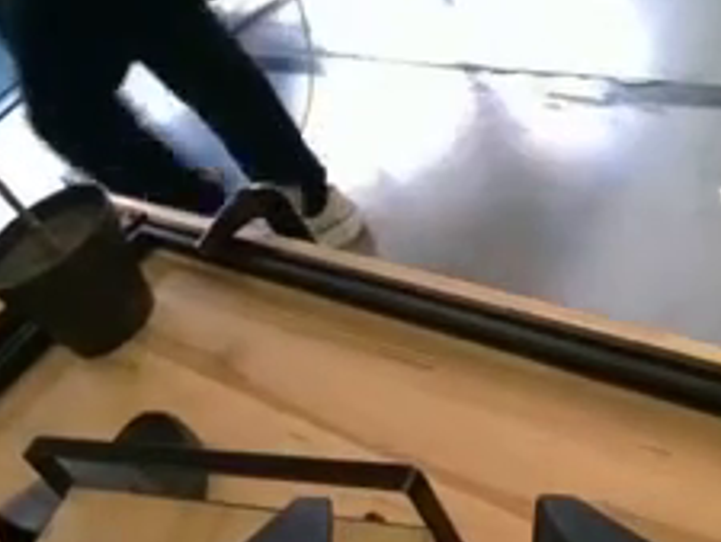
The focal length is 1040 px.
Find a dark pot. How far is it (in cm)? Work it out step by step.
Pixel: (65, 280)
Endpoints: (31, 225), (135, 329)
Apparent size = √((135 - 31)² + (329 - 225)²) = 147 px
Physical size ≈ 11.4 cm
Depth = focal length × physical size / apparent size = 1040 × 11.4 / 147 = 80.7 cm
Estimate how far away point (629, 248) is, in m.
1.964
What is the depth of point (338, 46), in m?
3.151
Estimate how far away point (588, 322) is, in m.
0.597
